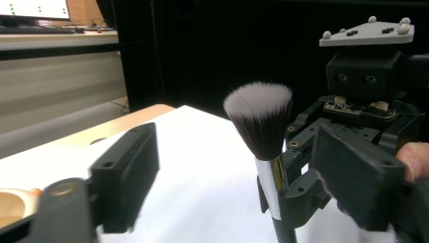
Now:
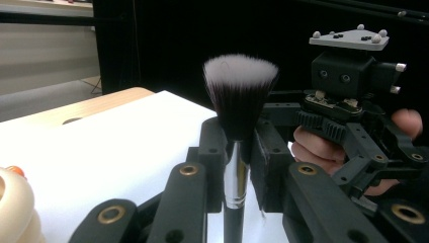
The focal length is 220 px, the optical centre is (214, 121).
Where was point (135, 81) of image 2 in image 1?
[159, 98]
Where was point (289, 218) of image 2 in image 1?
on the gripper
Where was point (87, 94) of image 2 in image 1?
[117, 114]
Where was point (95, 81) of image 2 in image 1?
[124, 102]
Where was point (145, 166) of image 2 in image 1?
[165, 182]
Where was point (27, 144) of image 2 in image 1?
[58, 165]
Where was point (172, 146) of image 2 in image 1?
[193, 160]
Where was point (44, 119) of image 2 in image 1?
[73, 141]
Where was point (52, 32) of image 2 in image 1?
[83, 61]
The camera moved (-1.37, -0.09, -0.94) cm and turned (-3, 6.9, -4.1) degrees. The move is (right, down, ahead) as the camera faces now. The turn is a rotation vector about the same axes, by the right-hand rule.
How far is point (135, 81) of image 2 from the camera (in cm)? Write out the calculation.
In image 1: (159, 98)
Lens distortion: small
Without the rotation = (159, 98) rotated by (3, -6.9, 4.1) degrees = (132, 80)
Shift in x = 132 − 135 = -3 px, too small to triangulate
Estimated depth ≈ 150.4 cm
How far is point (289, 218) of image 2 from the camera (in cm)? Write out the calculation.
In image 1: it moves with the camera, so can't triangulate
Estimated depth ≈ 7.3 cm
